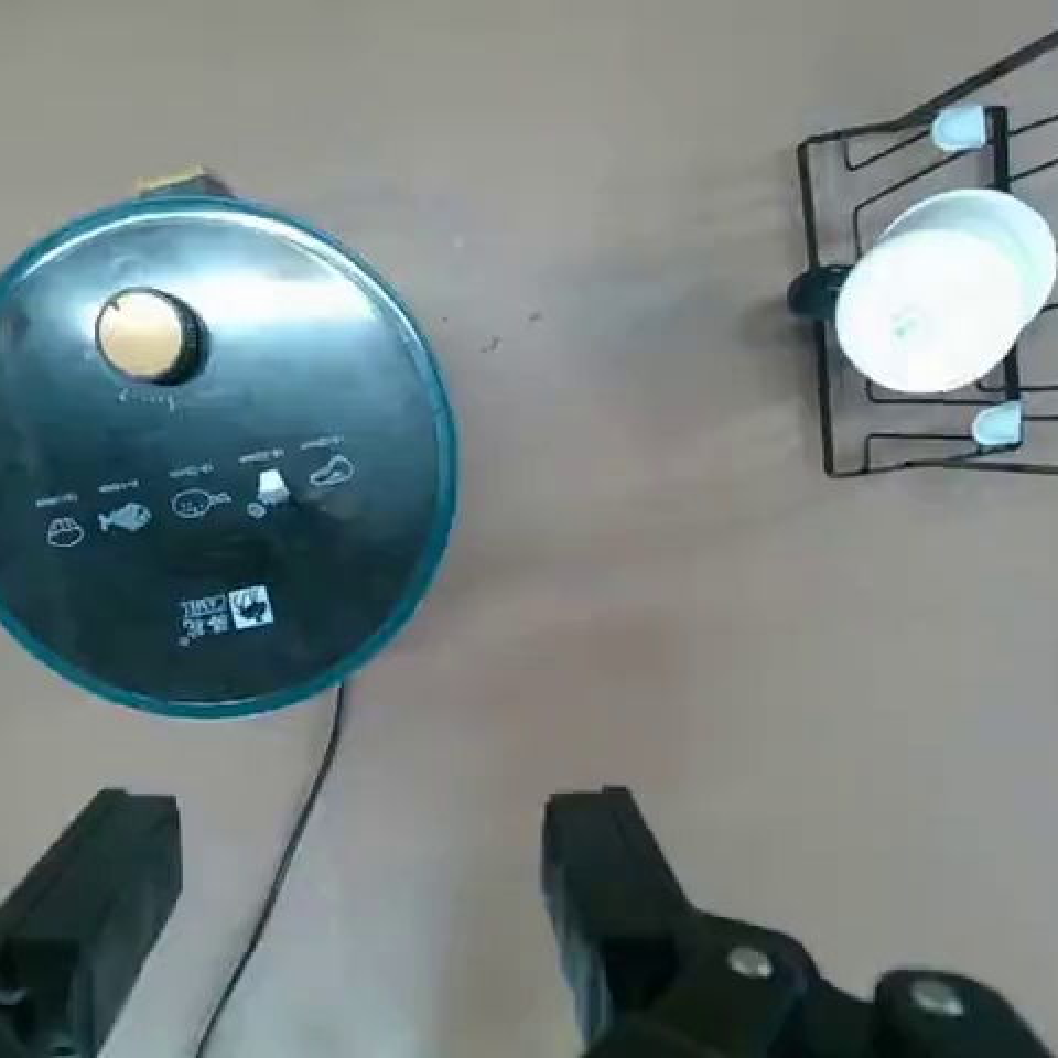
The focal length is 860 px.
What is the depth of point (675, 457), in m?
0.598
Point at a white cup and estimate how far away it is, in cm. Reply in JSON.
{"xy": [940, 296], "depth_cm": 43.7}
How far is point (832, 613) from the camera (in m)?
0.615
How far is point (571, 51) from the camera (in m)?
0.556
